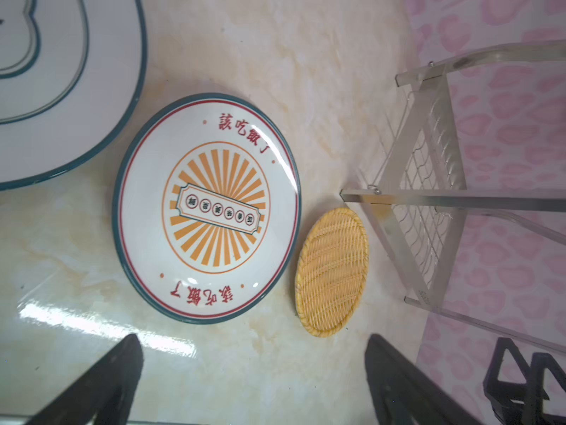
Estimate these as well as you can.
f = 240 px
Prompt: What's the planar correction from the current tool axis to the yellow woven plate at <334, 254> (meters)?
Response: right 0.127; down 0.132

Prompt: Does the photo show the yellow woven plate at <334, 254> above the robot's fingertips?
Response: yes

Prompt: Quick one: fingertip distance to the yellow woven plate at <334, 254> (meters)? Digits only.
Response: 0.299

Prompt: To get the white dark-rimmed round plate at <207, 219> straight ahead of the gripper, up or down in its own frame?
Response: down

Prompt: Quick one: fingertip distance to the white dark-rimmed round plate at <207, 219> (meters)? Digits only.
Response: 0.154

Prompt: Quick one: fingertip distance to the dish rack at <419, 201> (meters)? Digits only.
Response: 0.299

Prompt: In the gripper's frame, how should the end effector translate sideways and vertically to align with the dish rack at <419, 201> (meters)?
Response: right 0.211; down 0.035

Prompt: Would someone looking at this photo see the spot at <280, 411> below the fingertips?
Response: yes

